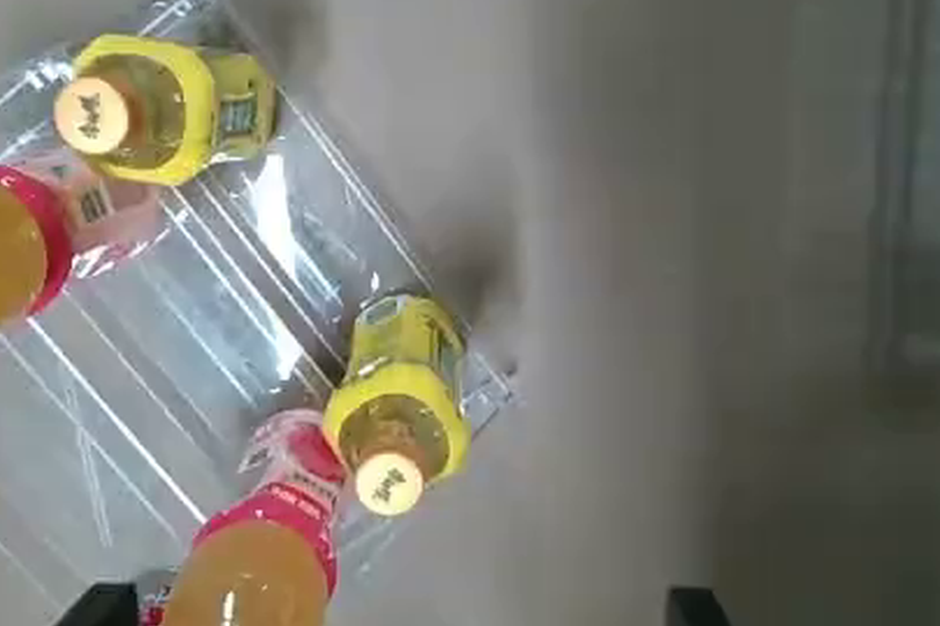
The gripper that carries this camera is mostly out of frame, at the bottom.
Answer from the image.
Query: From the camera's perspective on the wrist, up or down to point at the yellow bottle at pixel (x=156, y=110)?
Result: up
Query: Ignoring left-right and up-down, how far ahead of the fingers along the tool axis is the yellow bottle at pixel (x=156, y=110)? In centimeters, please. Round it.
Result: 22
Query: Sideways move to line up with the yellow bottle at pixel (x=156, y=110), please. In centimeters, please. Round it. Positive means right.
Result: -12
